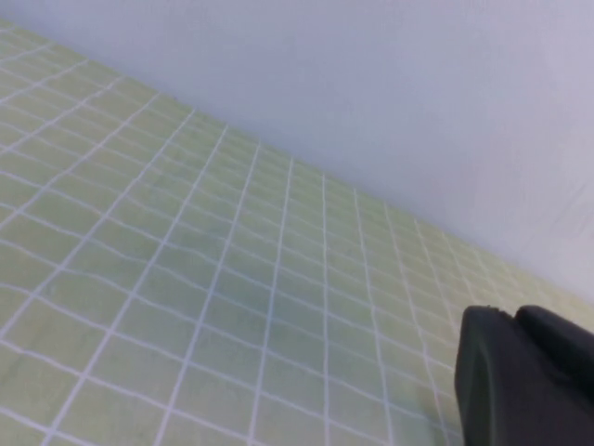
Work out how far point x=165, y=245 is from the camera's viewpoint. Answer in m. 0.441 m.
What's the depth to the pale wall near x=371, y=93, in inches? Roughly 28.9 in.
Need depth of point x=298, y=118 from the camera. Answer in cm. Roughly 75.7 cm.
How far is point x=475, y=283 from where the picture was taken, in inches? About 27.4 in from the camera.
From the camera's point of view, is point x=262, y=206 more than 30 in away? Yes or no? no
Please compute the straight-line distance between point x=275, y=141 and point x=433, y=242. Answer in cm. roughly 25.6 cm
